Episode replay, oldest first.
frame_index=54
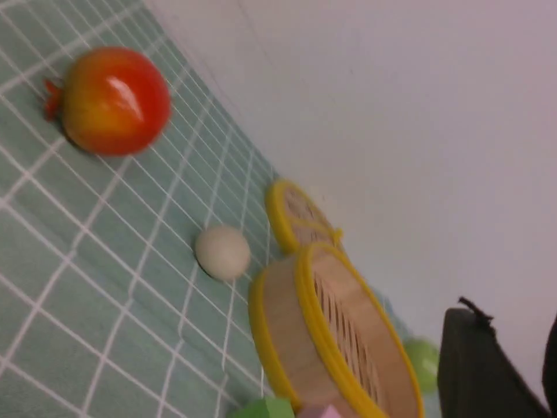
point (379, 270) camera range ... 0.889 m
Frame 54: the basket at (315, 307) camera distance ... 0.442 m
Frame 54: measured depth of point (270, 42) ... 0.710 m
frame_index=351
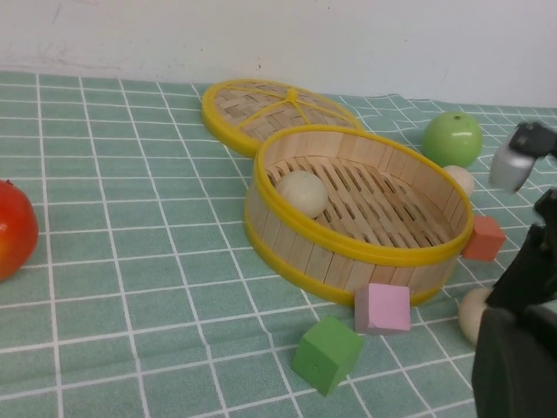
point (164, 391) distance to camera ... 0.346 m
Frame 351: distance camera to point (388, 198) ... 0.562 m
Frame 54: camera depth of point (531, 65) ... 0.688 m
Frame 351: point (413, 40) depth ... 0.840 m
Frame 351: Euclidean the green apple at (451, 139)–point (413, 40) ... 0.239 m
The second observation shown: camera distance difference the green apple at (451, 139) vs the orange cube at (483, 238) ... 0.148 m
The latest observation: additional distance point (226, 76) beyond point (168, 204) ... 0.259 m
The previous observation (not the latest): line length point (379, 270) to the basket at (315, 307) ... 0.469 m
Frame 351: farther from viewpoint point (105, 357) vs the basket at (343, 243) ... The basket at (343, 243)
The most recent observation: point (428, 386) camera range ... 0.394 m
